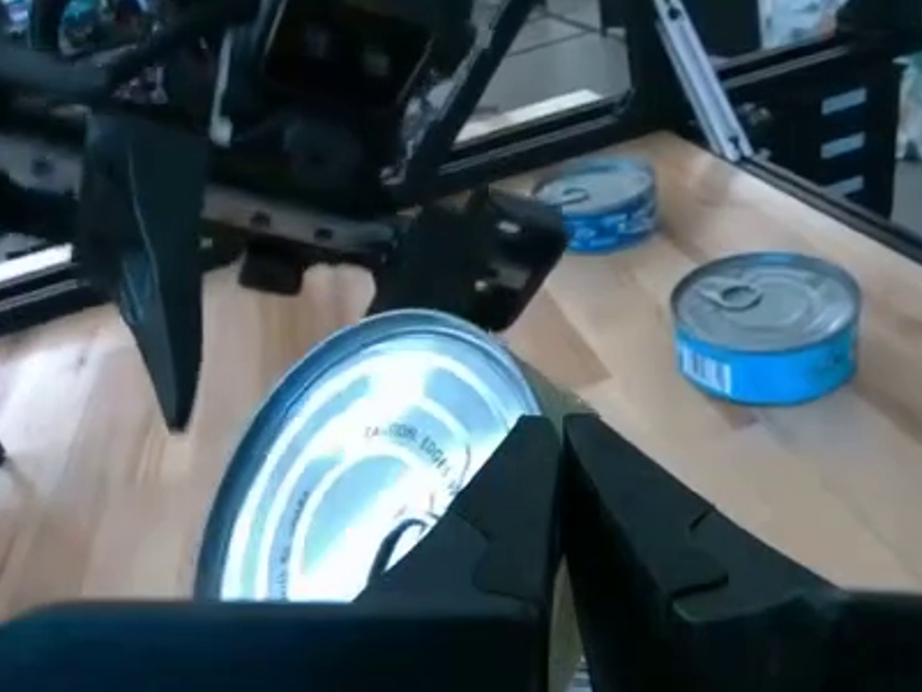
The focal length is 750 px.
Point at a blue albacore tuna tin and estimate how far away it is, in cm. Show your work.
Position in the image: (768, 305)
Opposite edges: (678, 329), (856, 329)
Size in pixels = 856 - 678 = 178 px
Real size ~ 7.5 cm
Distance from the camera = focal length * real size / size in pixels = 750 * 7.5 / 178 = 31.6 cm
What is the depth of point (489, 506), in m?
0.075
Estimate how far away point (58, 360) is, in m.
0.527
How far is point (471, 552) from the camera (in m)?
0.065
